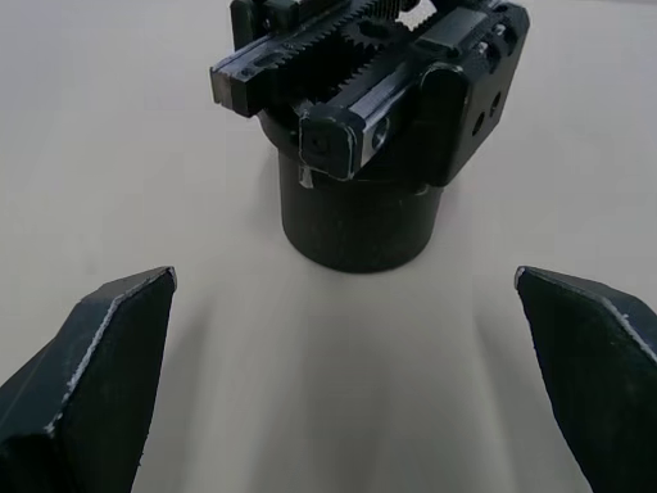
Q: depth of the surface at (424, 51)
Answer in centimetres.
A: 10.4 centimetres
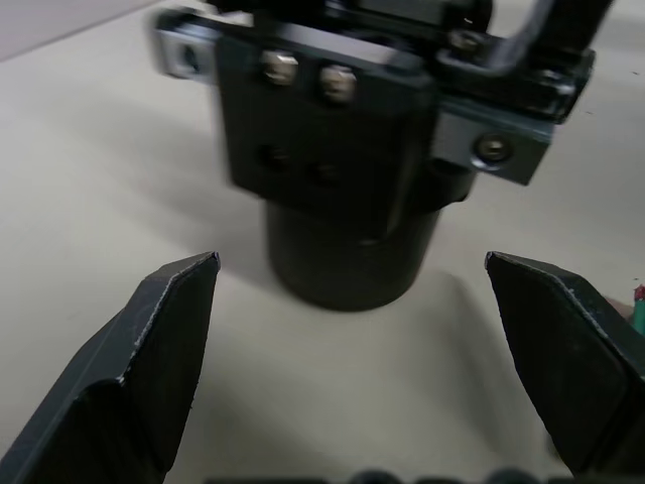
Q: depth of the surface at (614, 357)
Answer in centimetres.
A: 5.9 centimetres
